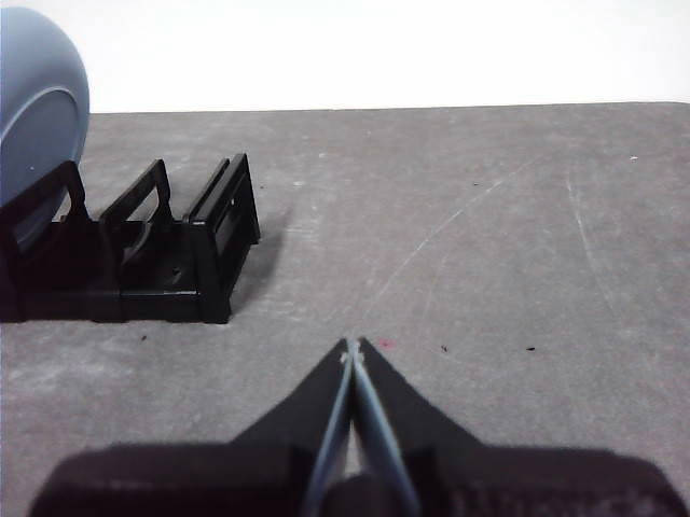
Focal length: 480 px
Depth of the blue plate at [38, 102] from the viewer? Approx. 305 millimetres
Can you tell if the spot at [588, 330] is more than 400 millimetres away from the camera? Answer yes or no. No
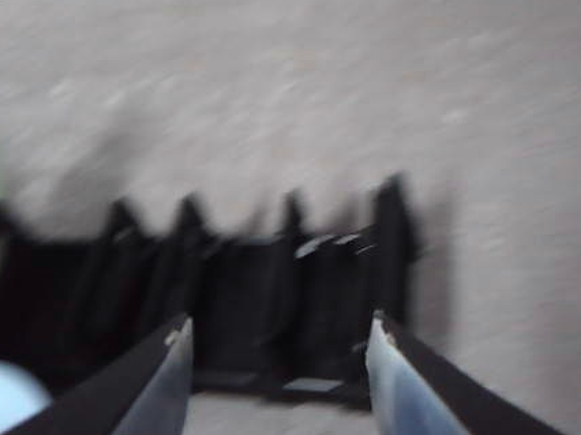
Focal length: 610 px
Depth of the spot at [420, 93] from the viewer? Approx. 494 millimetres
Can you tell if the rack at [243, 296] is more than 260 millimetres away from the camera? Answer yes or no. Yes
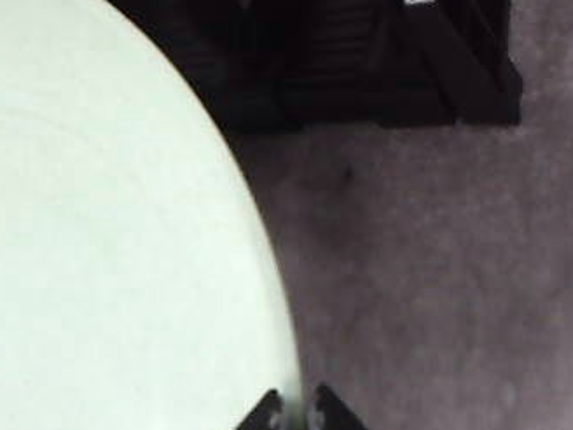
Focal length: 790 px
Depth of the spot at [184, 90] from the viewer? Approx. 147 millimetres
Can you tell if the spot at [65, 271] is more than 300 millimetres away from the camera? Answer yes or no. No
